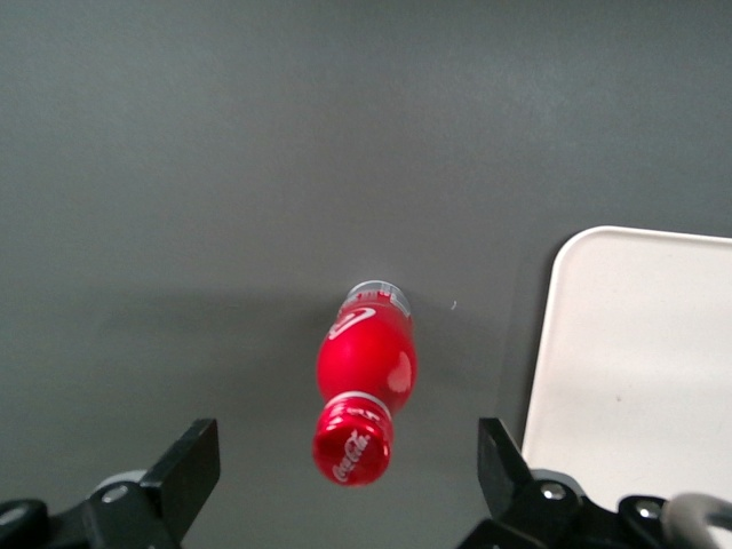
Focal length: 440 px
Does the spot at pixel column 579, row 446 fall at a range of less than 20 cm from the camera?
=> No.
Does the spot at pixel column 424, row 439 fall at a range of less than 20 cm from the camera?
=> No.
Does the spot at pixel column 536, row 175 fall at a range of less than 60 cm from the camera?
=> Yes.
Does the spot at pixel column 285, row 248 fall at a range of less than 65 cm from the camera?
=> Yes.
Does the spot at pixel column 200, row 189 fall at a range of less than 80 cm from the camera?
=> Yes.
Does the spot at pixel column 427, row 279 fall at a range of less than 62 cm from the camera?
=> Yes.
